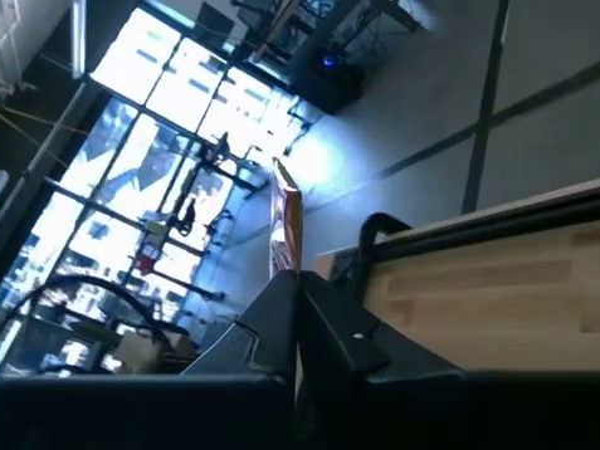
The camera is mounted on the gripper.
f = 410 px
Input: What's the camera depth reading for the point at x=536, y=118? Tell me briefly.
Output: It's roughly 5.4 ft from the lens.
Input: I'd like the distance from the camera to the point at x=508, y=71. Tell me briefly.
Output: It's 6.3 ft away.
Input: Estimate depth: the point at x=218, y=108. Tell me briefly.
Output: 14.1 ft, roughly.
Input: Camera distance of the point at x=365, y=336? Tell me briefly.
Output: Around 0.2 ft.
